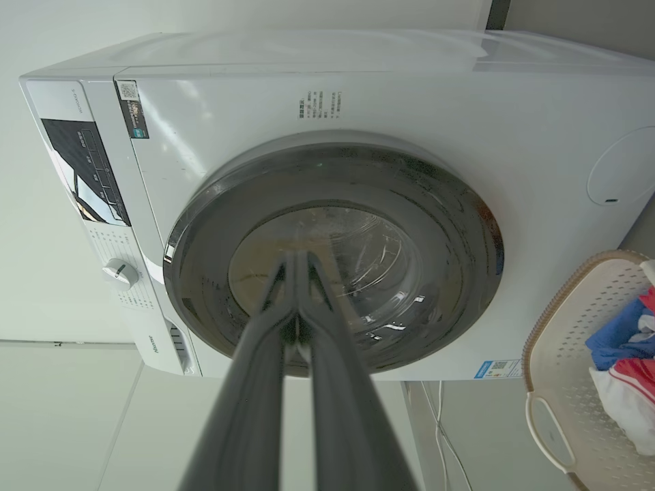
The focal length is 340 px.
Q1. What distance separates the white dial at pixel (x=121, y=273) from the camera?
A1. The camera is 50.9 centimetres from the white dial at pixel (x=121, y=273).

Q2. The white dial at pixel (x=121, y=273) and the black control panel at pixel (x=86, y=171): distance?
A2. Around 17.2 centimetres.

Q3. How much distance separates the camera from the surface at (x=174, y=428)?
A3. The surface at (x=174, y=428) sits about 125.7 centimetres away.

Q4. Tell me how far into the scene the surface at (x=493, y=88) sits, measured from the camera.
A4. Around 38.3 centimetres.

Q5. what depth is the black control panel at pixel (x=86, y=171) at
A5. 41.7 centimetres from the camera.

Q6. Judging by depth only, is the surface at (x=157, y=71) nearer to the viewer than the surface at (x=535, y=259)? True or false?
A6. True

